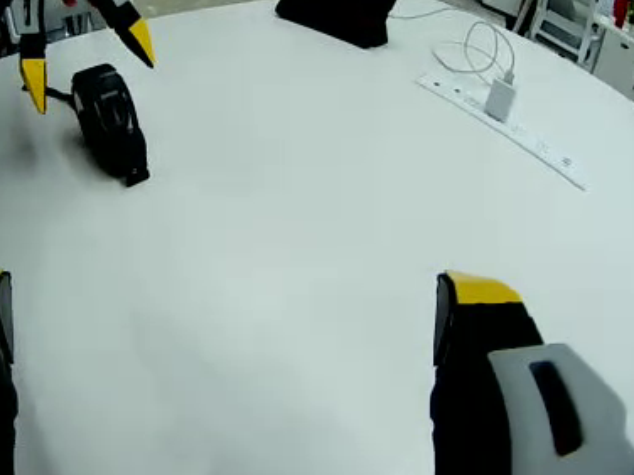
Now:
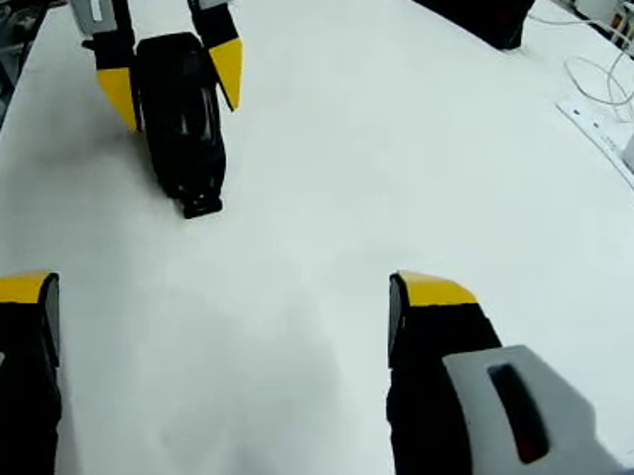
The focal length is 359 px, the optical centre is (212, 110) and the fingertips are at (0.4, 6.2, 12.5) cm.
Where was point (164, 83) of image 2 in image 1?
[91, 99]
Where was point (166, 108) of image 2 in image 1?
[98, 108]
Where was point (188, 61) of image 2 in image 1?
[108, 78]
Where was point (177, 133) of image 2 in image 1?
[111, 126]
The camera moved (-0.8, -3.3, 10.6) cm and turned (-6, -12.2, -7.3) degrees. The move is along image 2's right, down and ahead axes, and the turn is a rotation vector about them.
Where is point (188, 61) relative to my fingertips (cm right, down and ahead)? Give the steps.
In image 1: (108, 78)
Lens distortion: too large to triangulate
Depth ≈ 19.9 cm
Right of the camera = (x - centre x) · depth / focal length = (188 - 212) · 19.9 / 359 = -1.3 cm
Down from the camera = (y - centre y) · depth / focal length = (61 - 110) · 19.9 / 359 = -2.7 cm
Offset = (right, down, depth) - fingertips = (-1.3, -2.7, 19.9) - (0.4, 6.2, 12.5) = (-1.7, -8.9, 7.4) cm
Would closing now pinch that exact spot? no
